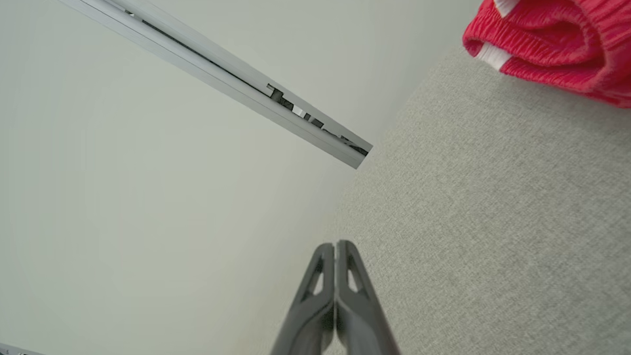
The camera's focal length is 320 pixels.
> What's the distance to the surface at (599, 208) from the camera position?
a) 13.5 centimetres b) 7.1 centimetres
a) 13.5 centimetres
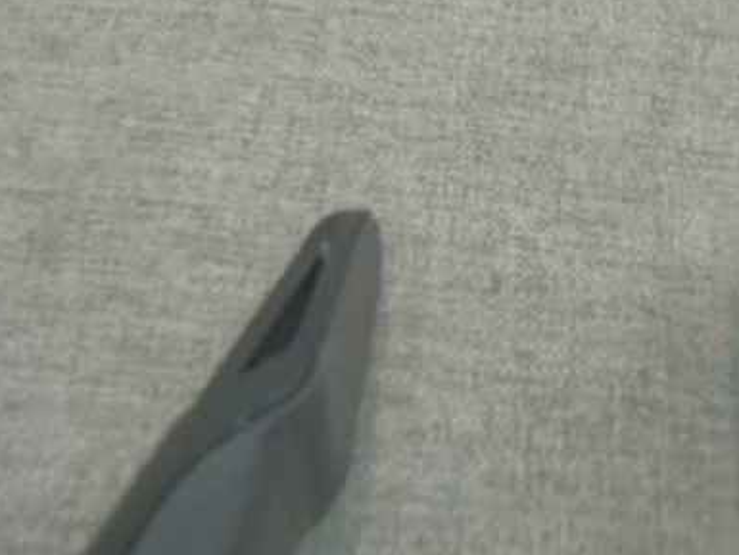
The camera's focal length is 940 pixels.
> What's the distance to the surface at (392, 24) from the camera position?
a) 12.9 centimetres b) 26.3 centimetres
a) 12.9 centimetres
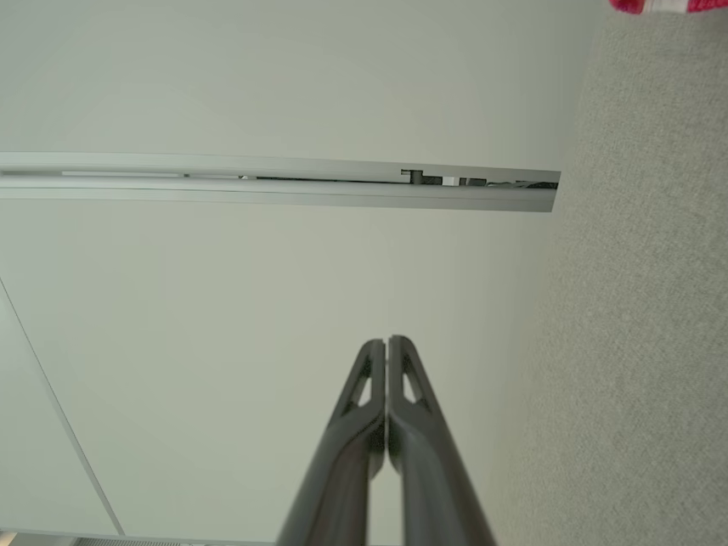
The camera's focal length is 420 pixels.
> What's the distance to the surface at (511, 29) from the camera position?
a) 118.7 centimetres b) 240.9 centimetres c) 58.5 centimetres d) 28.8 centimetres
c) 58.5 centimetres
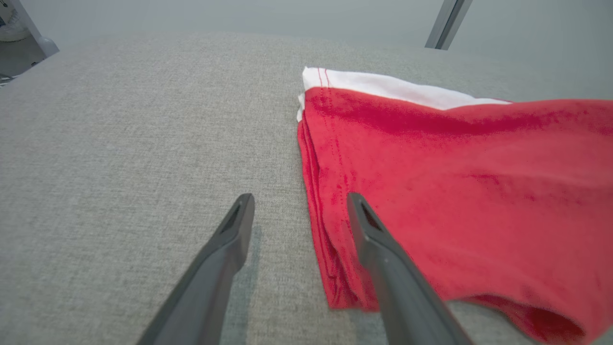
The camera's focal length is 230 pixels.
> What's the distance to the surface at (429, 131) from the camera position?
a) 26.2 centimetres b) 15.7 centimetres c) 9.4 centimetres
b) 15.7 centimetres
